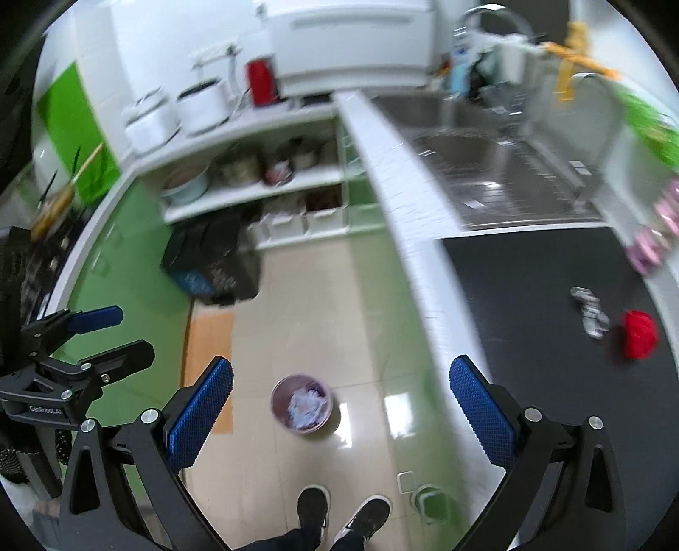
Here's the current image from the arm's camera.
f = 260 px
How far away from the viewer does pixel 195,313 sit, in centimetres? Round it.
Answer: 127 cm.
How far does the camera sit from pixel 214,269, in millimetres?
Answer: 1045 mm.
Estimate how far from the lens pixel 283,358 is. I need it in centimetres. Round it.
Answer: 110 cm.
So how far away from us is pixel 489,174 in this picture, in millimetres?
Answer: 569 mm.
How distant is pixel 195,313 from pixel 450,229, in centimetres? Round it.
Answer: 136 cm.
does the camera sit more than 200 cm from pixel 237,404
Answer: No.
